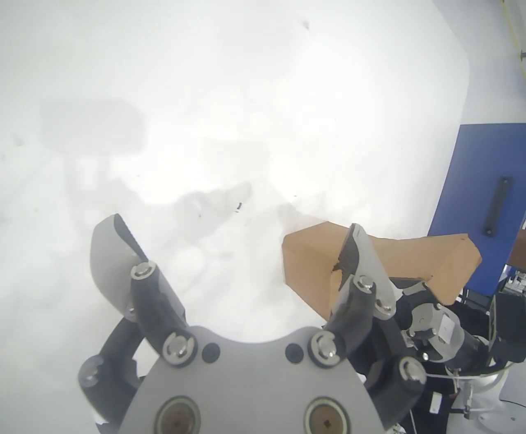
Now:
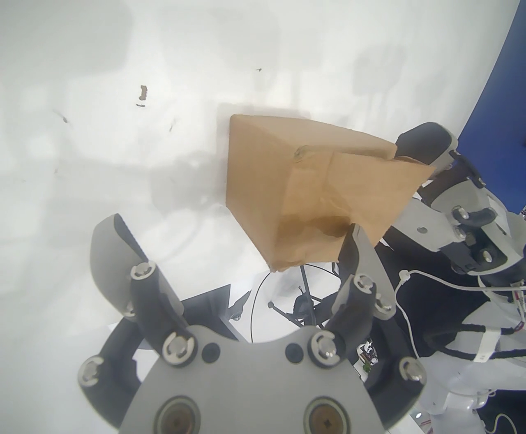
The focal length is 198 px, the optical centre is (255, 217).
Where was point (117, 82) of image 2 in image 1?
[229, 200]
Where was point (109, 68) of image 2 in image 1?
[228, 194]
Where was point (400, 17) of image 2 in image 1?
[370, 165]
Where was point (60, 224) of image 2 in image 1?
[170, 275]
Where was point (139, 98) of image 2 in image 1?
[237, 208]
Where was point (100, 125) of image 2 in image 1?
[215, 220]
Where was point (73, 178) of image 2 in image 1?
[190, 247]
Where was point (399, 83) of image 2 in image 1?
[374, 199]
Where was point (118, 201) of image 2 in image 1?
[207, 264]
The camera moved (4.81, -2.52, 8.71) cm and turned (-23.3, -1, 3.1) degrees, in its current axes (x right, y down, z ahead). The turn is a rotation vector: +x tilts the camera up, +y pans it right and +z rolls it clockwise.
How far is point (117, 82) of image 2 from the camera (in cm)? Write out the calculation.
Same point in image 1: (229, 200)
Lens distortion: too large to triangulate
Depth by eye ≈ 10.1 cm
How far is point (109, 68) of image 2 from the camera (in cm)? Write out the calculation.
Same point in image 1: (228, 194)
Lens distortion: too large to triangulate
Depth by eye ≈ 9.6 cm
